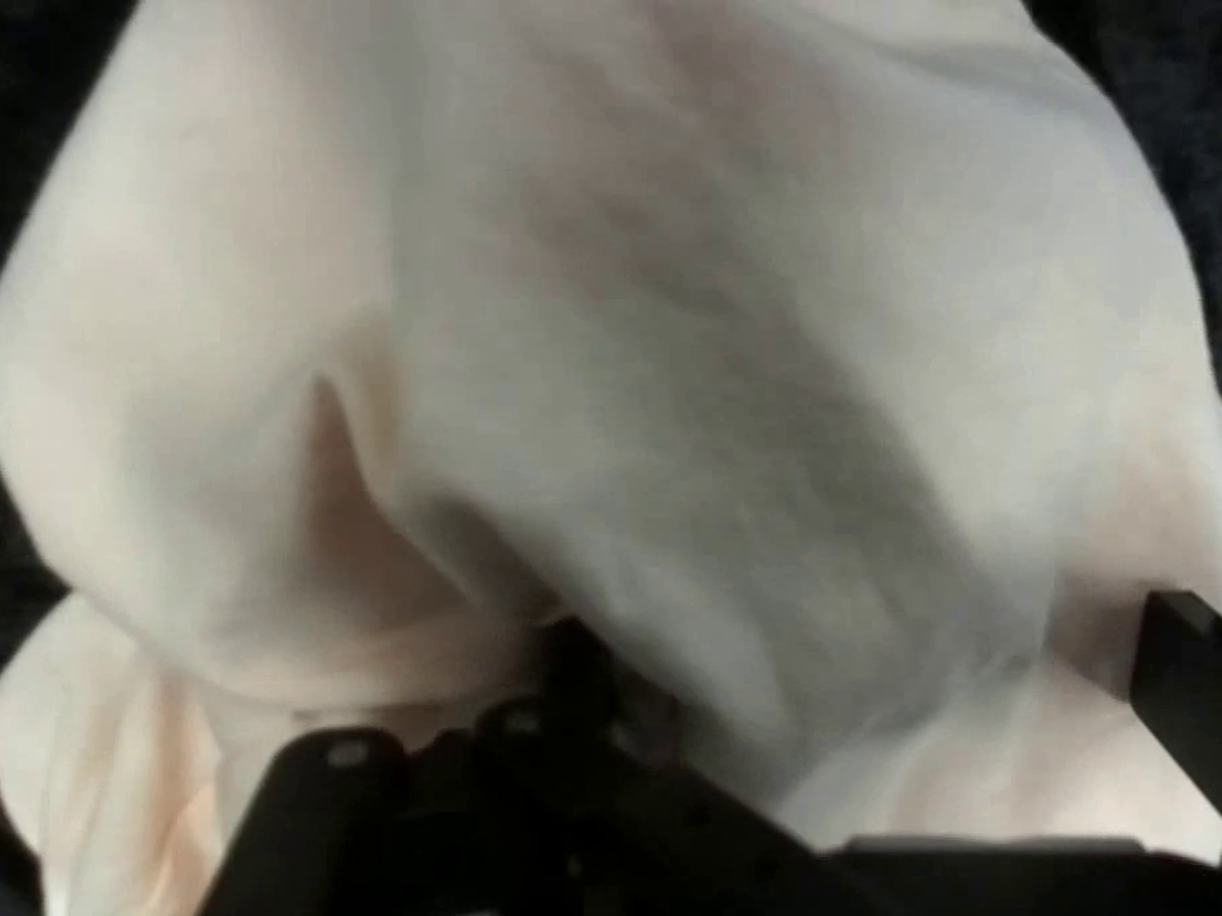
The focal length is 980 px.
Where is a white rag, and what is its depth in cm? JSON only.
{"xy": [640, 315], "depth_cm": 13.0}
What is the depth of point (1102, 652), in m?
0.16
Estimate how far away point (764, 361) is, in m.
0.13
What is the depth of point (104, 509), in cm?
13.0
